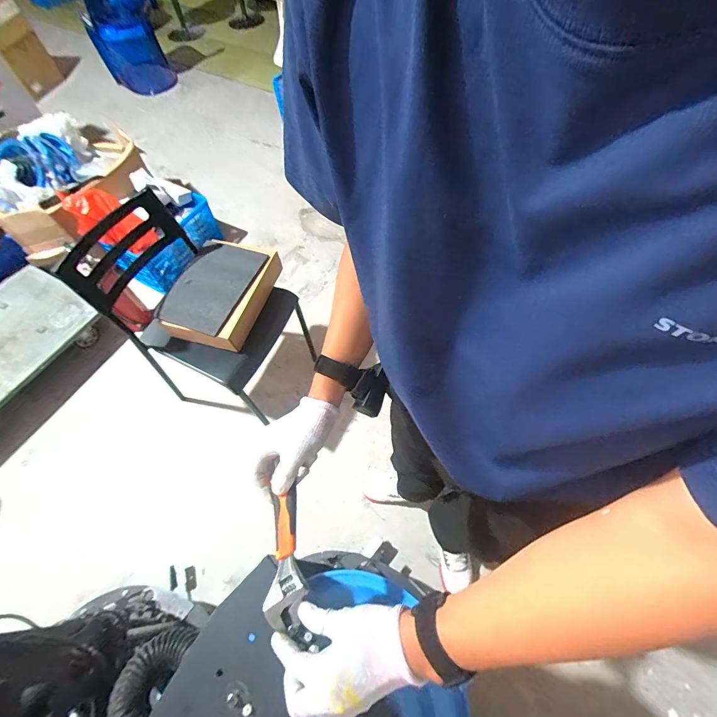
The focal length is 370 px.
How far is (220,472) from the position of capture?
186.3 centimetres

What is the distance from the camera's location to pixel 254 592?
0.42 m

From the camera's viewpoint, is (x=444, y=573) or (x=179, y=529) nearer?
(x=444, y=573)

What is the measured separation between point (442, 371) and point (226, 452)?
1795 millimetres

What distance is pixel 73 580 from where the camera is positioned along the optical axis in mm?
1386

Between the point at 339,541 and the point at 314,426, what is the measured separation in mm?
991

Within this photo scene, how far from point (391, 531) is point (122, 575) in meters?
1.12

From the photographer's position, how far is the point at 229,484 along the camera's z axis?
1807 millimetres

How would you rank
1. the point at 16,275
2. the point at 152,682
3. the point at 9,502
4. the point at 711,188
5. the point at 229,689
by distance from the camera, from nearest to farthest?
the point at 711,188, the point at 229,689, the point at 152,682, the point at 9,502, the point at 16,275

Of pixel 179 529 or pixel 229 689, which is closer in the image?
pixel 229 689

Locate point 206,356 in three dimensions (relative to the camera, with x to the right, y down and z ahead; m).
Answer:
(-0.458, -0.007, 1.114)

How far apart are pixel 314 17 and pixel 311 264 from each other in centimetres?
173.6

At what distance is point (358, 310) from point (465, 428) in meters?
0.20

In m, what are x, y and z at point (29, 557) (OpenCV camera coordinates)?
(-1.231, 0.746, 1.385)

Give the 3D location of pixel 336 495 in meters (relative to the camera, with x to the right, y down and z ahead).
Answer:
(-0.080, 0.503, 1.358)

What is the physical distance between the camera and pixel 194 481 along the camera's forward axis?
179.4cm

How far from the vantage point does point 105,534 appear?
5.035 ft

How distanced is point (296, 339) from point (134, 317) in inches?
31.11

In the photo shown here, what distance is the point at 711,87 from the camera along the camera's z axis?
0.376ft

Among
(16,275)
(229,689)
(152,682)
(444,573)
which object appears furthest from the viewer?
(16,275)

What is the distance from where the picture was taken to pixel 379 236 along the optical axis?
282 millimetres

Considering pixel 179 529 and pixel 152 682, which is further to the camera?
pixel 179 529

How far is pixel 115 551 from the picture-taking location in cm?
152.2
